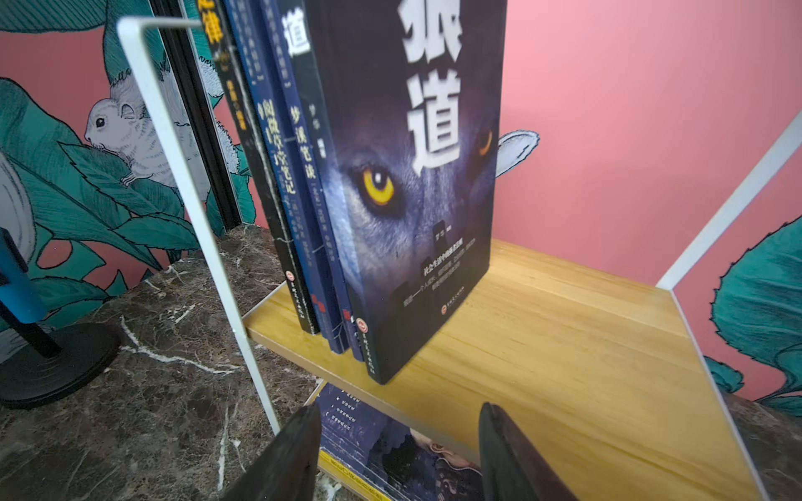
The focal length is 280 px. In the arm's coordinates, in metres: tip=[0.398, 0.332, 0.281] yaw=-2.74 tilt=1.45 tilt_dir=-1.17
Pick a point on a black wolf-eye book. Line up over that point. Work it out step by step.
Black wolf-eye book: at (412, 195)
Spot straight below the gripper: (388, 492)
Error right in the image ≈ 0.007 m
Error up in the image ≈ 0.089 m
Image right, in the arm's axes = (cos(yaw), sin(yaw)) = (cos(-2.74), sin(-2.74)) = (-0.920, -0.391)
Image up, in the arm's axes = (-sin(yaw), cos(yaw)) = (0.391, -0.920)
Move = error right × image right + error up × image up = 0.007 × (-0.920, -0.391) + 0.089 × (0.391, -0.920) = (0.028, -0.085) m
New position = tip + move = (0.398, 0.332) + (0.028, -0.085) = (0.426, 0.247) m
Length of the move = √(0.028² + (-0.085)²) = 0.089 m
Lined up already (within 0.02 m)? 0.089 ≥ 0.02, so no
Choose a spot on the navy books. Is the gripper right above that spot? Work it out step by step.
Navy books: at (282, 165)
Spot straight below the gripper: (388, 492)
Error right in the image ≈ -0.053 m
Error up in the image ≈ 0.076 m
Image right, in the arm's axes = (cos(yaw), sin(yaw)) = (cos(-2.74), sin(-2.74)) = (-0.920, -0.391)
Image up, in the arm's axes = (-sin(yaw), cos(yaw)) = (0.391, -0.920)
Move = error right × image right + error up × image up = -0.053 × (-0.920, -0.391) + 0.076 × (0.391, -0.920) = (0.078, -0.049) m
New position = tip + move = (0.398, 0.332) + (0.078, -0.049) = (0.476, 0.283) m
Length of the move = √(0.078² + (-0.049)²) = 0.092 m
Lined up (within 0.02 m)? 0.092 ≥ 0.02, so no
